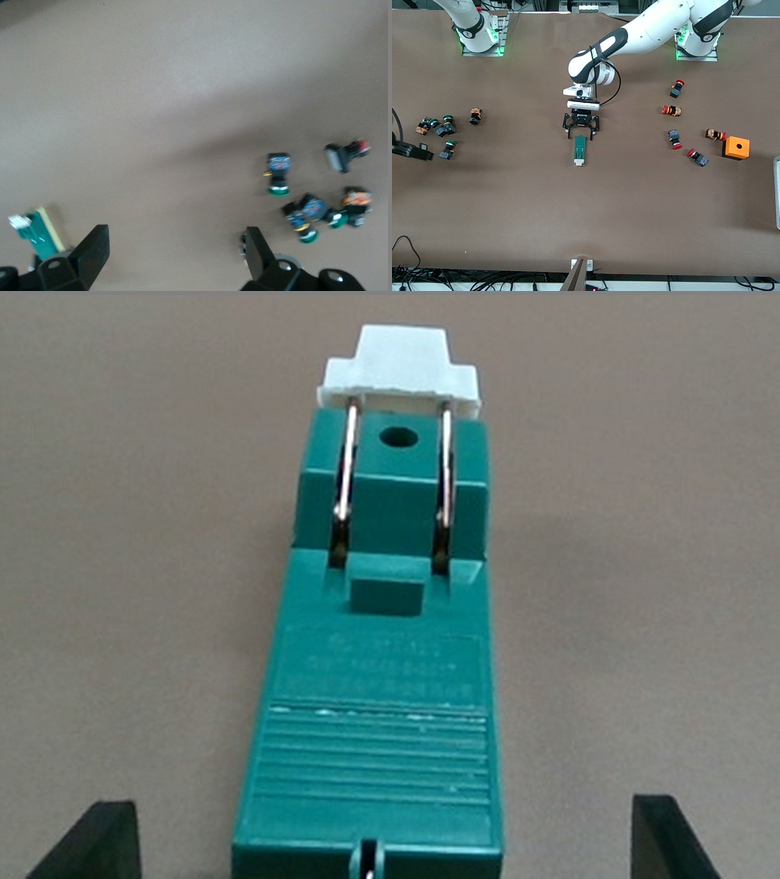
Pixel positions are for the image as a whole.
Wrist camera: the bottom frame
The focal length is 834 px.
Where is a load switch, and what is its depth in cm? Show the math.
Pixel: (384, 687)
Edges: (273, 635), (491, 635)
Span in pixels = 491 - 273 = 218 px
Physical span ≈ 4.2 cm
Depth = focal length × physical span / span in pixels = 834 × 4.2 / 218 = 16.1 cm
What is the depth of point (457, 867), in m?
0.128
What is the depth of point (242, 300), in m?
0.341
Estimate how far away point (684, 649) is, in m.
0.208
